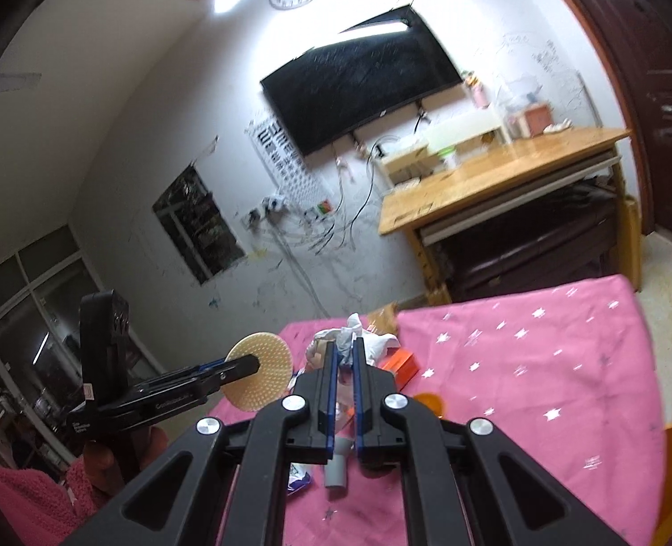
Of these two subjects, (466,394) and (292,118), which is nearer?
(466,394)

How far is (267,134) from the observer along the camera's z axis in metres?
1.42

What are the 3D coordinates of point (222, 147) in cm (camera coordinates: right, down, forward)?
(-71.7, -79.5, 149.6)

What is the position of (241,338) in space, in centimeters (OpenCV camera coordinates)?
(-80.2, 54.5, 216.8)

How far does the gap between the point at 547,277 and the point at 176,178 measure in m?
2.23

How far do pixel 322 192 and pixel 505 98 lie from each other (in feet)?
3.88

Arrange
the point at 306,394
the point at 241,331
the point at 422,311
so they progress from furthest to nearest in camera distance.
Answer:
the point at 241,331 > the point at 422,311 > the point at 306,394

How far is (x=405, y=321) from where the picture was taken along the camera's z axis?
369mm

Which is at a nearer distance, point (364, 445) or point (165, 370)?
point (364, 445)

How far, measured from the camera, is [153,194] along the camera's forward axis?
1.73 meters

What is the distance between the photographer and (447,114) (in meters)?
1.19

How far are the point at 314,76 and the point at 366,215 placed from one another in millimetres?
843

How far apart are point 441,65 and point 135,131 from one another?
2.17m

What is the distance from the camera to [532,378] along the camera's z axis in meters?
0.18

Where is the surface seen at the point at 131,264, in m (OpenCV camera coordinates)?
(-1.964, -0.100, 2.098)

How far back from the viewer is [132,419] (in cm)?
12.8

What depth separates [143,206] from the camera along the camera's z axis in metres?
1.79

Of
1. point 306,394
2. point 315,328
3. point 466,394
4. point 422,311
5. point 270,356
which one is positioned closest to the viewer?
point 306,394

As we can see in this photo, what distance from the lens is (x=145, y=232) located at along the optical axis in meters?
1.90

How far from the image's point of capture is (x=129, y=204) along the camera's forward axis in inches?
71.18

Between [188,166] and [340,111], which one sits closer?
[340,111]

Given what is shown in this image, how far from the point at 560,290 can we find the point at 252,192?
64.85 inches

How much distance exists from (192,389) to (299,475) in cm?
13.6
